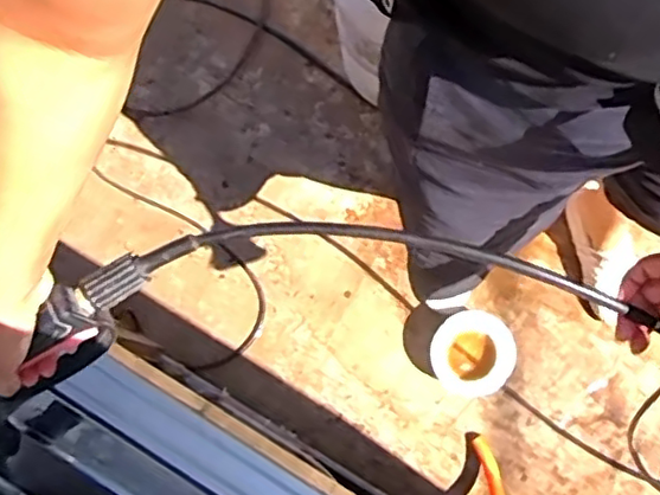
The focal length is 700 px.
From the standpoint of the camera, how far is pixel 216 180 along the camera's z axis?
1.35 metres

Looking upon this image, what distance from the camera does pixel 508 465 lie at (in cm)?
123.1

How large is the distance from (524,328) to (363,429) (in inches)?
13.46

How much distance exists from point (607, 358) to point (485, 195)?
2.604 feet

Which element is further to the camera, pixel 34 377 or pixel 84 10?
pixel 34 377

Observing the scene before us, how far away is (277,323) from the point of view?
1.28 meters

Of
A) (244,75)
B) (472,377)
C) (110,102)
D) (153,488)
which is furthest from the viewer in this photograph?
(244,75)

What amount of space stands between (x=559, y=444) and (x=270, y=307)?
57.1cm

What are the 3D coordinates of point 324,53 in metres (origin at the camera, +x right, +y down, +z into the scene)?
(-0.011, -0.382, 1.377)

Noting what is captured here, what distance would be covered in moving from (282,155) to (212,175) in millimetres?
139

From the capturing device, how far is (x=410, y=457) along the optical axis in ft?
4.03

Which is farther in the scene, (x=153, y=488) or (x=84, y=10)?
(x=153, y=488)

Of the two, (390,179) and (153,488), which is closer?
(153,488)

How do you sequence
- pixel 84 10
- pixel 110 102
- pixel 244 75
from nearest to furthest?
pixel 84 10
pixel 110 102
pixel 244 75

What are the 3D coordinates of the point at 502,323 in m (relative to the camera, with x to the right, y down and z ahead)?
(0.311, 0.137, 1.240)

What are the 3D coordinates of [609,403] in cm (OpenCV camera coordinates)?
(50.0, 27.9, 122.3)

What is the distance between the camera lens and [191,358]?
49.14 inches

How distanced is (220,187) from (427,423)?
58.1 centimetres

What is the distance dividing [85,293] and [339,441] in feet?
2.61

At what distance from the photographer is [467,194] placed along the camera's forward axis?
57.3cm

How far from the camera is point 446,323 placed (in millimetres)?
1244

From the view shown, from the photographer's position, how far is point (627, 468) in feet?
3.90

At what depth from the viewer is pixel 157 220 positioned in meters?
1.32
